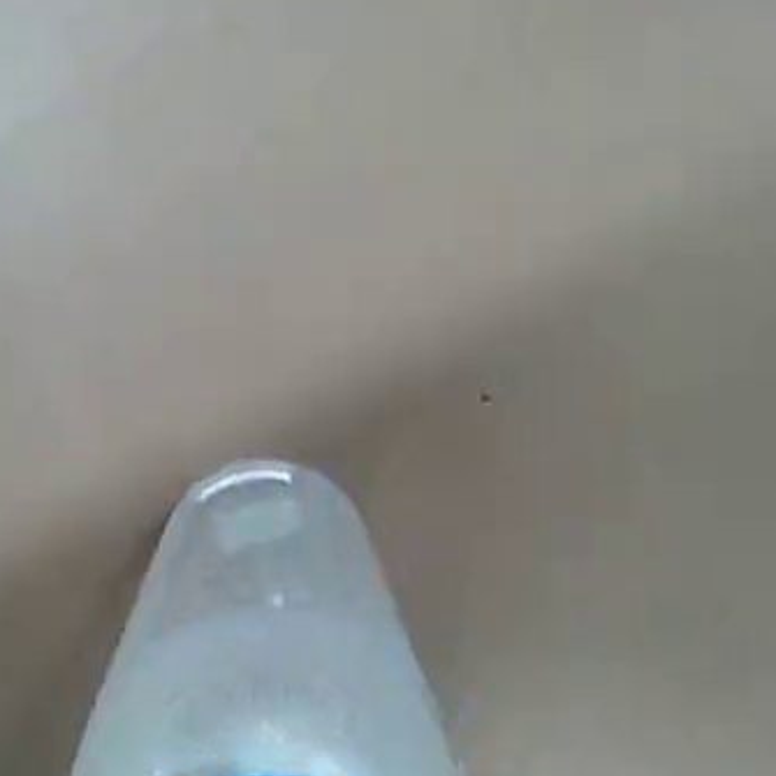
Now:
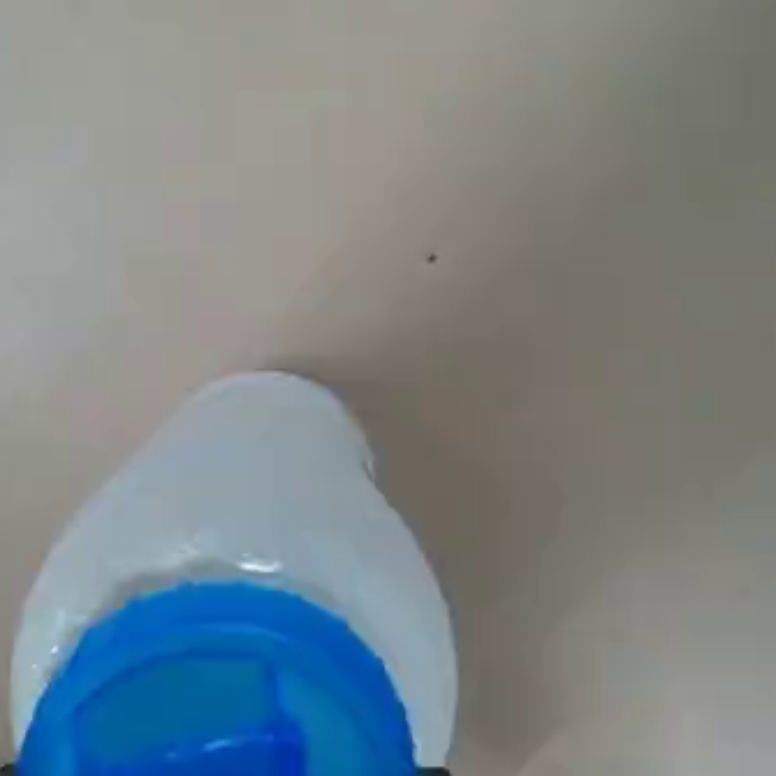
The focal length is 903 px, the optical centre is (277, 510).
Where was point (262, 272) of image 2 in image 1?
[333, 342]
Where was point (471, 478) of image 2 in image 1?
[432, 604]
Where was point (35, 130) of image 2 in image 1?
[180, 111]
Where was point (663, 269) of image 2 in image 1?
[674, 496]
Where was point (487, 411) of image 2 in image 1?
[473, 552]
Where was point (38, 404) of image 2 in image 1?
[64, 367]
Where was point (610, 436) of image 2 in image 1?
[565, 617]
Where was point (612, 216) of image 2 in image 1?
[654, 432]
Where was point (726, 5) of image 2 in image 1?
out of view
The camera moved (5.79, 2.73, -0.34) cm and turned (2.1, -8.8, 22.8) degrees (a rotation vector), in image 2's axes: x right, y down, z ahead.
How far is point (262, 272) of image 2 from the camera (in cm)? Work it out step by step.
In image 1: (333, 342)
Lens distortion: small
Corrected for the turn = (333, 342) rotated by (-2.1, 8.8, -22.8) degrees = (406, 337)
Shift in x = 406 − 262 = 144 px
Pixels from centre = 406 − 277 = 129 px
Depth = (focal length × move right − pixels from centre × move ahead) / shift = (903 × 5.79 − 129 × (-0.34)) / 144 = (5228.37 − (-43.86)) / 144 = 5272.23 / 144 = 36.6 cm
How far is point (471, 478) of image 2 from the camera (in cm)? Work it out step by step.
In image 1: (432, 604)
Lens distortion: small
Corrected for the turn = (432, 604) rotated by (-2.1, 8.8, -22.8) degrees = (610, 543)
Shift in x = 610 − 471 = 139 px
Pixels from centre = 610 − 277 = 333 px
Depth = (focal length × move right − pixels from centre × move ahead) / shift = (903 × 5.79 − 333 × (-0.34)) / 139 = (5228.37 − (-113.22)) / 139 = 5341.59 / 139 = 38.4 cm
